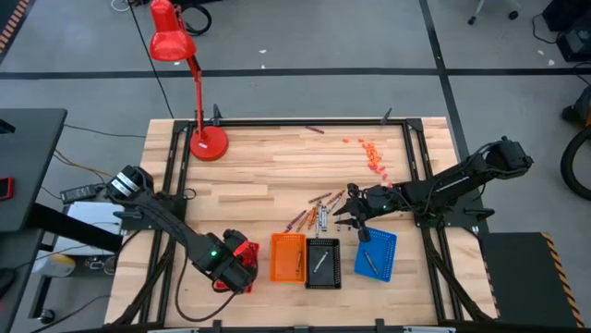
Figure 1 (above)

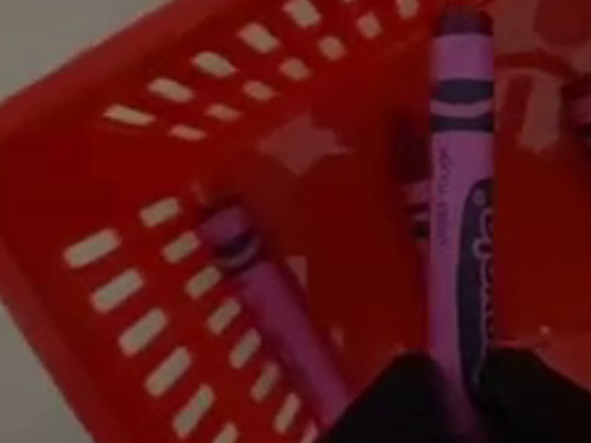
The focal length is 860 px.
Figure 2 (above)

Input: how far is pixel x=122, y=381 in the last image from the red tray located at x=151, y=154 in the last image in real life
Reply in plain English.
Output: They're about 0.040 m apart.
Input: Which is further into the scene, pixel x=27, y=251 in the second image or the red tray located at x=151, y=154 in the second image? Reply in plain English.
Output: The red tray located at x=151, y=154 in the second image lies farther out.
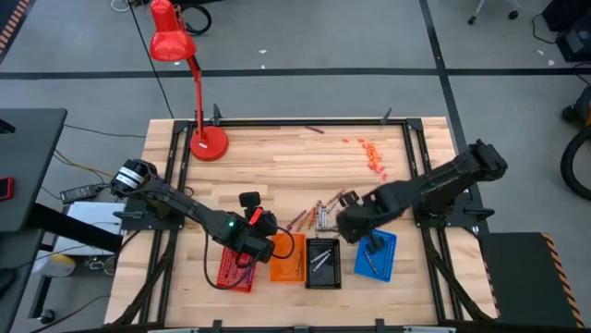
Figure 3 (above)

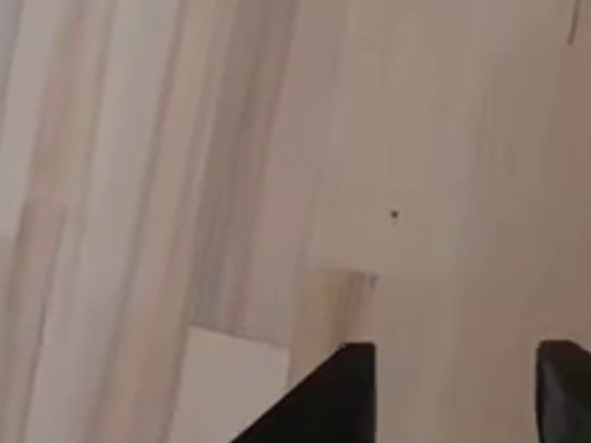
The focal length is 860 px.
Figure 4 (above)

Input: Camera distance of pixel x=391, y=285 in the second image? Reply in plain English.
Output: 0.162 m, roughly.
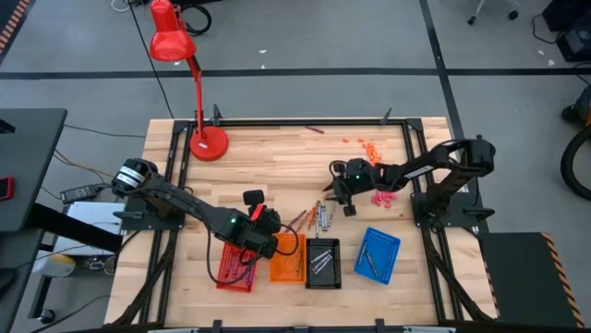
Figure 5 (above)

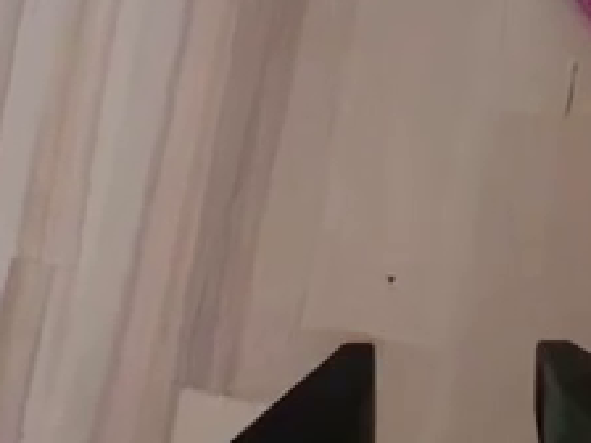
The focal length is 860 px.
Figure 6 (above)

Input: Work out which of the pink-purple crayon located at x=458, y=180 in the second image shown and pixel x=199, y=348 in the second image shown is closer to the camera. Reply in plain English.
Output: Pretty sure it's the pink-purple crayon located at x=458, y=180 in the second image shown.
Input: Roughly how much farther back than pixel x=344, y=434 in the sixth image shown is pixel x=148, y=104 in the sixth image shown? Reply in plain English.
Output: 0.229 m more distance.
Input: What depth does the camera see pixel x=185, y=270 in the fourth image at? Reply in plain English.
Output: Estimated at 0.282 m.
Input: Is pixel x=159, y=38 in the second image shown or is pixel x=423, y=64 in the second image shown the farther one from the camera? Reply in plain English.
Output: Pixel x=423, y=64 in the second image shown is the farther one.
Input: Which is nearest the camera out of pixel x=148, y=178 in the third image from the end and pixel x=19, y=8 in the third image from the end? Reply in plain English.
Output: Closer: pixel x=148, y=178 in the third image from the end
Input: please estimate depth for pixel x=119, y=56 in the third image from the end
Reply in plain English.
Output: 0.317 m.
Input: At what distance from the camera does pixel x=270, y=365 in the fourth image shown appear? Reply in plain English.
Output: About 0.256 m from the camera.
